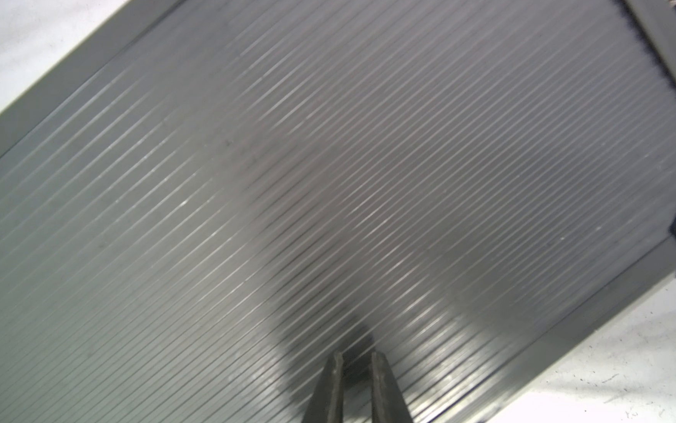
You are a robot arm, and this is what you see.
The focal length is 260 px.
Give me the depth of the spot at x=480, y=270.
105 mm

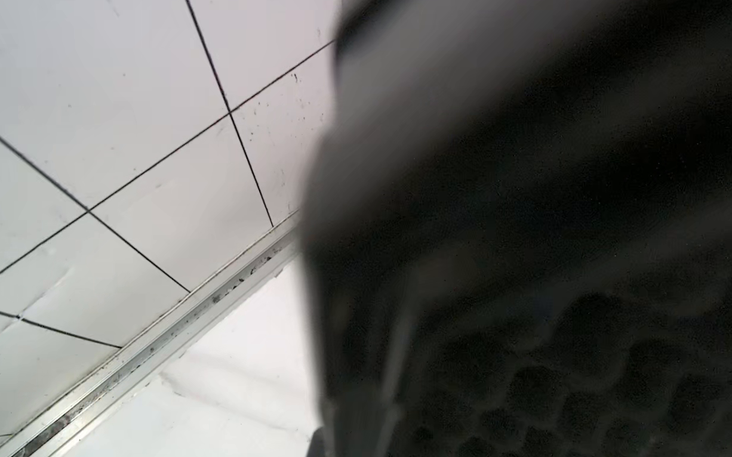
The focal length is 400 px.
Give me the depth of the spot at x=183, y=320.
267 mm

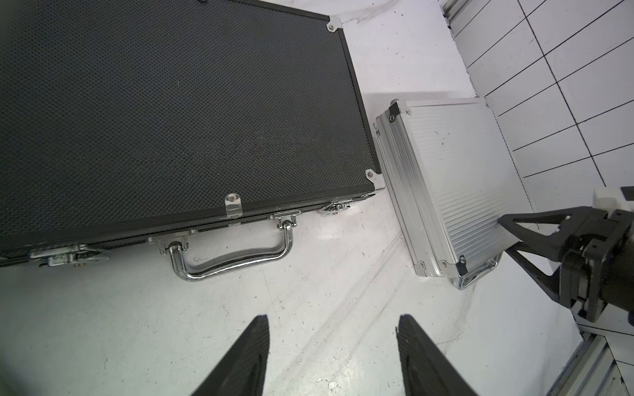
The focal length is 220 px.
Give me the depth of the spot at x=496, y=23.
468 mm

